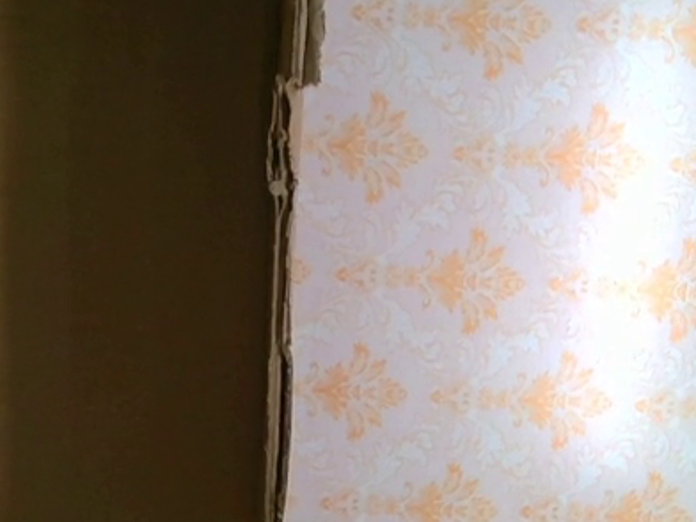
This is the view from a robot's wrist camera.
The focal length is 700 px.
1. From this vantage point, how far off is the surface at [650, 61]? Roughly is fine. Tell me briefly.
Its depth is about 41 centimeters.
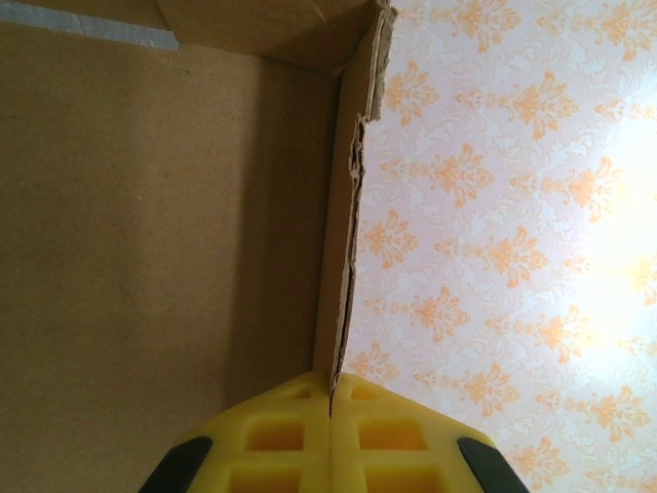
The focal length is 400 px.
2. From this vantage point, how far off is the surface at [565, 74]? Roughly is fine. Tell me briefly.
Its depth is about 36 centimeters.
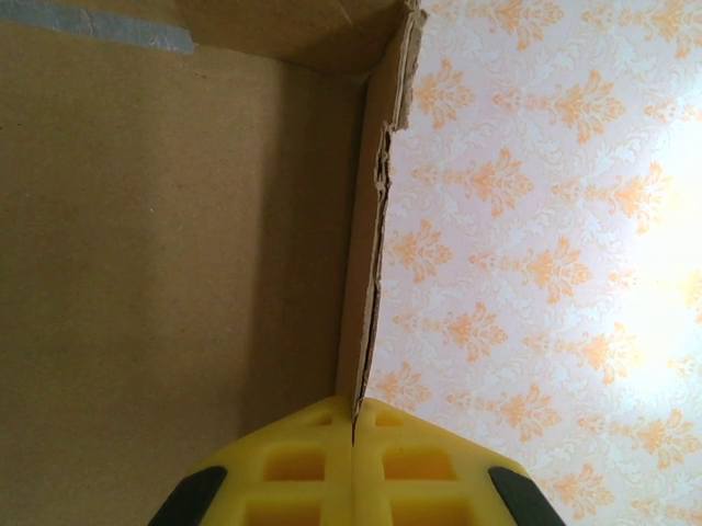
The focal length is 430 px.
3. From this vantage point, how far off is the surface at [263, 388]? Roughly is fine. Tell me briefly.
Its depth is about 12 centimeters.
